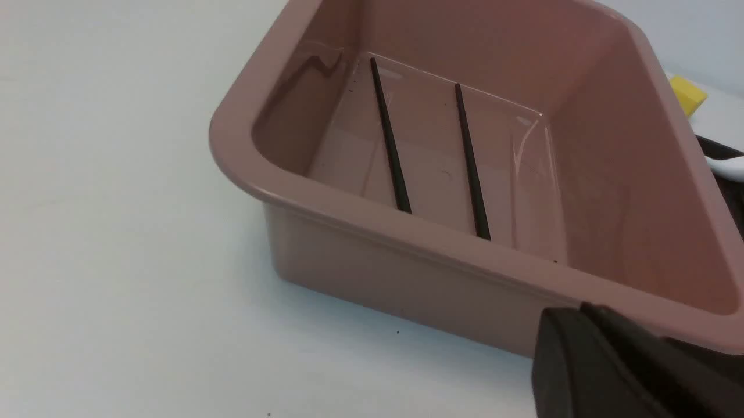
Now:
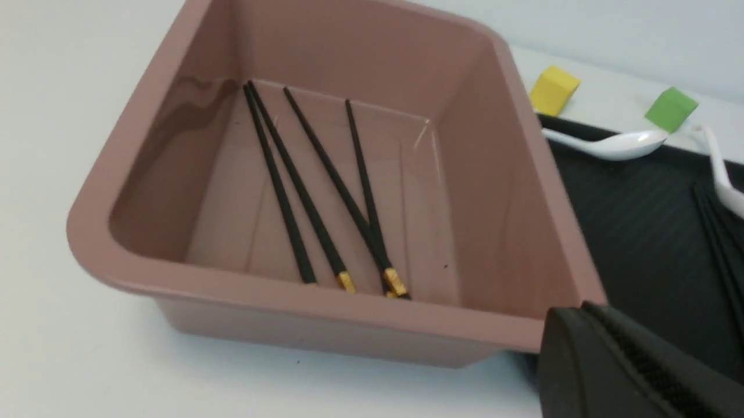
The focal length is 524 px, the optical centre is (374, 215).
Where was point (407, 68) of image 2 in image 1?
[528, 55]
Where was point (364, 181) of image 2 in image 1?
[473, 161]
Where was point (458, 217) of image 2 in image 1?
[573, 211]
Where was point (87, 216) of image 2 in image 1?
[229, 120]
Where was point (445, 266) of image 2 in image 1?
[556, 258]
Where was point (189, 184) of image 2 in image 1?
[307, 132]
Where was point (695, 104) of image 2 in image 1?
out of view
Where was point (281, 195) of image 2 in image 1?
[389, 162]
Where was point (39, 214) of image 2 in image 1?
[157, 144]
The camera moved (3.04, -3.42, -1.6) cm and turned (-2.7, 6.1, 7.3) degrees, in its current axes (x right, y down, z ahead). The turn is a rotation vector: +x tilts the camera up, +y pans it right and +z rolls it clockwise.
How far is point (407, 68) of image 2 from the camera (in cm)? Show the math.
Match in image 1: (528, 55)
Lens distortion: small
Corrected for the turn = (528, 55) rotated by (2.7, -6.1, -7.3) degrees = (448, 17)
Disparity in y = 17 − 68 = -51 px
Pixels from centre = 17 − 215 = -198 px
Depth = (focal length × move down − pixels from centre × move ahead) ÷ disparity = (524 × (-3.42) − (-198) × (-1.6)) ÷ (-51) = (-1792.08 − 316.8) ÷ (-51) = -2108.88 ÷ (-51) = 41.4 cm
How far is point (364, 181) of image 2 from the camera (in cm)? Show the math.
Match in image 1: (473, 161)
Lens distortion: small
Corrected for the turn = (473, 161) rotated by (2.7, -6.1, -7.3) degrees = (408, 128)
Disparity in y = 128 − 181 = -53 px
Pixels from centre = 128 − 215 = -87 px
Depth = (focal length × move down − pixels from centre × move ahead) ÷ disparity = (524 × (-3.42) − (-87) × (-1.6)) ÷ (-53) = (-1792.08 − 139.2) ÷ (-53) = -1931.28 ÷ (-53) = 36.4 cm
